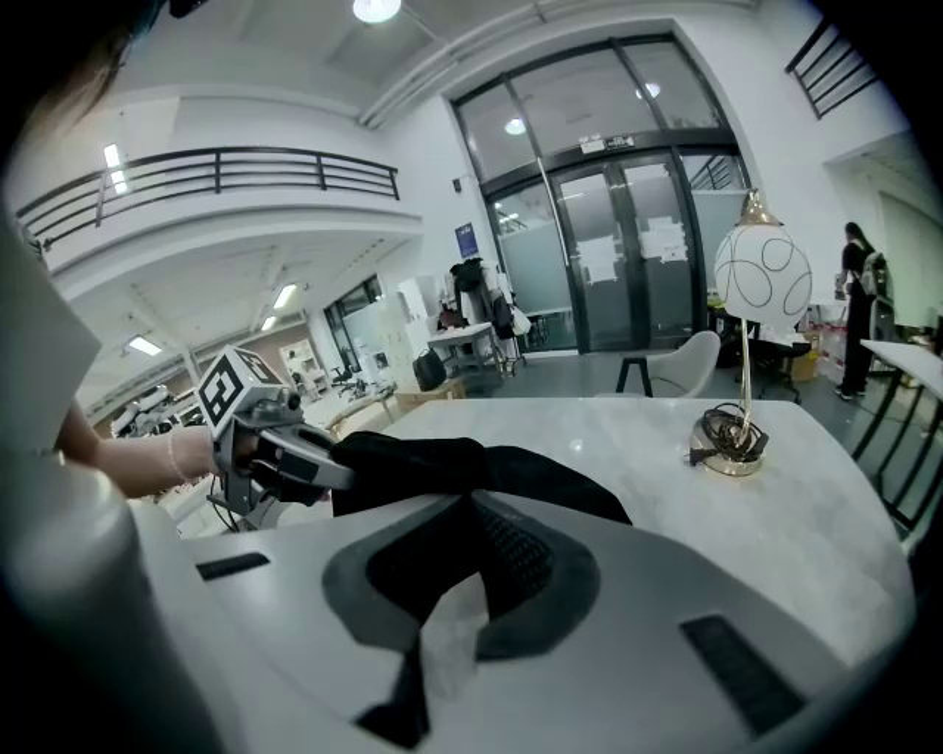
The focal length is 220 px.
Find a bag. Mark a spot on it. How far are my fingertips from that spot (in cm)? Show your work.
Where the fingertips would meet: at (456, 487), depth ≈ 10.7 cm
Bag: at (428, 367), depth ≈ 226.9 cm
Ahead = object depth - fingertip depth = 226.9 - 10.7 = 216.2 cm
Right of the fingertips ≈ -42.8 cm
Down from the fingertips ≈ -21.4 cm
Total distance = √(ahead² + right² + down²) = √(216.2² + (-42.8)² + (-21.4)²) = 221.4 cm
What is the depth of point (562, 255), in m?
2.57
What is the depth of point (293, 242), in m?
1.84
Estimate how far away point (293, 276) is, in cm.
313.2
